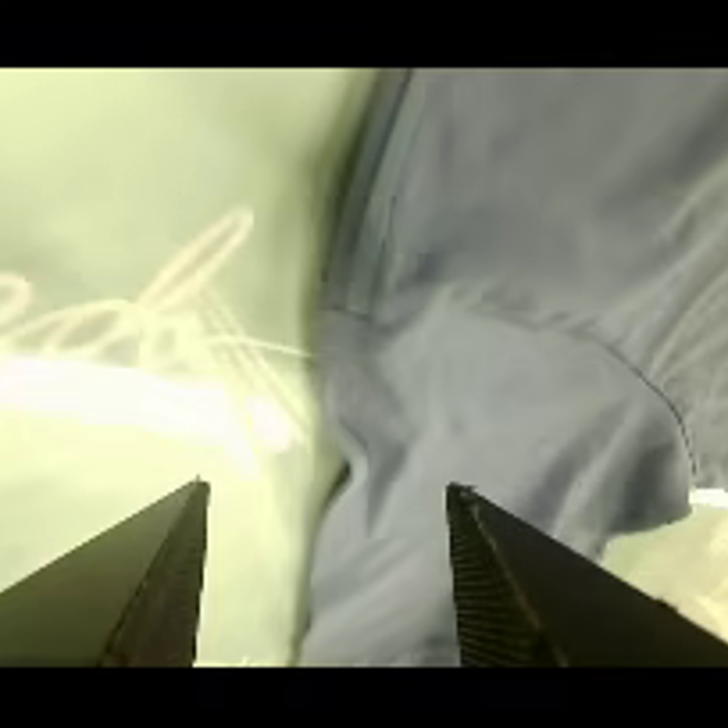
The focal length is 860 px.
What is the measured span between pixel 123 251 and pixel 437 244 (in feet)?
0.25

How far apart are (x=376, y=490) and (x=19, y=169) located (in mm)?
154

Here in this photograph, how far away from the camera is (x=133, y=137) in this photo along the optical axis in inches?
5.92

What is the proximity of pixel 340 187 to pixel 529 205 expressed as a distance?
0.06 metres

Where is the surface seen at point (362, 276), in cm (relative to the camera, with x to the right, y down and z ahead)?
(0.0, -2.0, 19.8)

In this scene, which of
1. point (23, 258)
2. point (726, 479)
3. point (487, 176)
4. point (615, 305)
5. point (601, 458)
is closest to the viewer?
point (23, 258)

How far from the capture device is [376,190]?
0.18 metres

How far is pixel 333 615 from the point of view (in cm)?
30.3

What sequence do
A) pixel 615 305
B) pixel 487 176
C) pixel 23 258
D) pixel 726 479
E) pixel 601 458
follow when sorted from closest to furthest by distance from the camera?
pixel 23 258 → pixel 487 176 → pixel 615 305 → pixel 601 458 → pixel 726 479

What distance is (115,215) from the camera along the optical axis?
0.519 feet

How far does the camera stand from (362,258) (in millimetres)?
194

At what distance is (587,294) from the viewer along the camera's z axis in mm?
257

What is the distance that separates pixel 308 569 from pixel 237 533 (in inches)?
1.66

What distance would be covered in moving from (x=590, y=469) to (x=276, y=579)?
13.8cm

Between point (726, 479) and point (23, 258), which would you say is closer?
point (23, 258)

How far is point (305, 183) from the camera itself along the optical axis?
0.579 feet

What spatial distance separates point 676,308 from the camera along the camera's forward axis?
29.1 cm

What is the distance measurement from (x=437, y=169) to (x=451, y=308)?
4.5 cm

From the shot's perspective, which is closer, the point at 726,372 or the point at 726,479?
the point at 726,372

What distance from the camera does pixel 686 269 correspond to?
0.28 m

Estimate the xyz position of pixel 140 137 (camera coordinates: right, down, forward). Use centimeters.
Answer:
(-3.9, -4.0, 15.1)

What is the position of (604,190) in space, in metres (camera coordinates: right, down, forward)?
(0.063, -0.045, 0.227)
